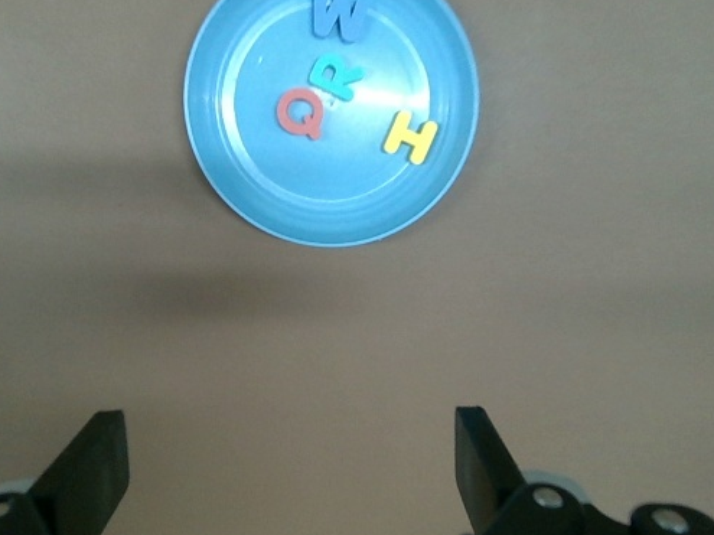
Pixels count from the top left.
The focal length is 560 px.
If you want to line up with the blue plate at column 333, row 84, is it a left or a right move? Use a full sentence.
In this image, the blue plate sits on the gripper's right.
Robot self-check: advance 15 centimetres in gripper direction; still short of the blue plate?
yes
